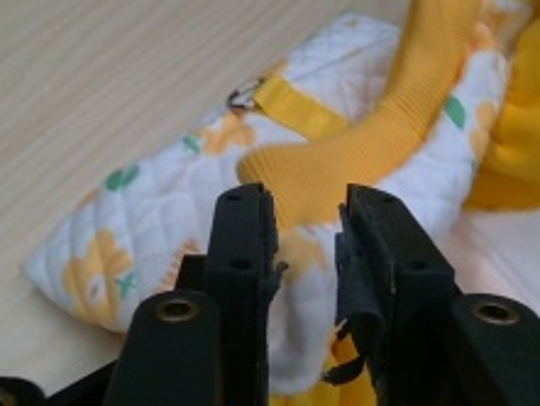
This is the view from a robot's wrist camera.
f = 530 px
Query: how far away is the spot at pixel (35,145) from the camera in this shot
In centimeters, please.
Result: It's roughly 22.5 cm from the lens.
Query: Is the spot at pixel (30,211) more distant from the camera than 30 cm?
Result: No
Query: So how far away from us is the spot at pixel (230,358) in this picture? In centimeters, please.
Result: Close to 8.0 cm.
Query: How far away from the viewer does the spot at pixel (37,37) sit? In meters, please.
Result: The spot at pixel (37,37) sits about 0.262 m away.
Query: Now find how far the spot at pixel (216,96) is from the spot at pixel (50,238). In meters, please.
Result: Around 0.110 m, point to point.
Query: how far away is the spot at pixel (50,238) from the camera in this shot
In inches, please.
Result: The camera is 7.0 in from the spot at pixel (50,238).
